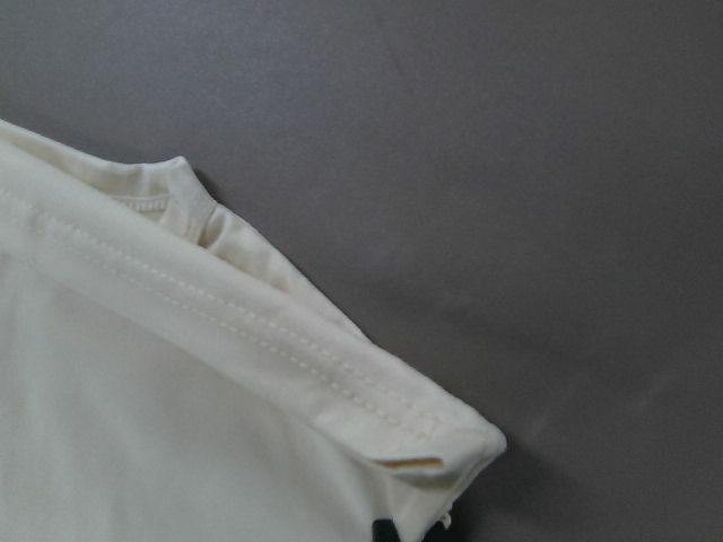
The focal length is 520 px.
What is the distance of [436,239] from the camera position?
154 mm

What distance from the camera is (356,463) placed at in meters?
0.151

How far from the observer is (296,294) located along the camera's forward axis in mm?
161

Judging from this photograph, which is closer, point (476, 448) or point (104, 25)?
point (476, 448)

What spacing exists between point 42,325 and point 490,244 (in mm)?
153

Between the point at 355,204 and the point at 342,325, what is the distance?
0.037 m

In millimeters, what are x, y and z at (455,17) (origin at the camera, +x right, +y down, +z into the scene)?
(28, -75, 155)

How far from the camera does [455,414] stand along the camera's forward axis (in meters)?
0.146

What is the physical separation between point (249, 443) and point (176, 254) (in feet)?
0.208

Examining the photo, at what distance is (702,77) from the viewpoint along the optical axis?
0.140 meters

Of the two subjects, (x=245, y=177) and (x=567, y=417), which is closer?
(x=567, y=417)

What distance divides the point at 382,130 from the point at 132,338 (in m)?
0.107

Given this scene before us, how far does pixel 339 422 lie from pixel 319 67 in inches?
4.30

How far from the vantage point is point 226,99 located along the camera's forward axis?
172mm

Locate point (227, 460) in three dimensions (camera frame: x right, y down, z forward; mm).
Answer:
(-42, 60, 164)

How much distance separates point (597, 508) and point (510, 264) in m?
0.070

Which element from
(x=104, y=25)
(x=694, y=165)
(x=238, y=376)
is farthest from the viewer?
(x=104, y=25)

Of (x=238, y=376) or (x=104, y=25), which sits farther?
(x=104, y=25)

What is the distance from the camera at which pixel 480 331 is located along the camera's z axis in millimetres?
150

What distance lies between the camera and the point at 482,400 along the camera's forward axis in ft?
0.489

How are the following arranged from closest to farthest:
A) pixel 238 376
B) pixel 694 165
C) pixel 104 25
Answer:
pixel 694 165 < pixel 238 376 < pixel 104 25

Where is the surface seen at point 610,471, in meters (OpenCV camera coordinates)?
(0.067, 0.055, 0.141)

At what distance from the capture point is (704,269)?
0.138 metres
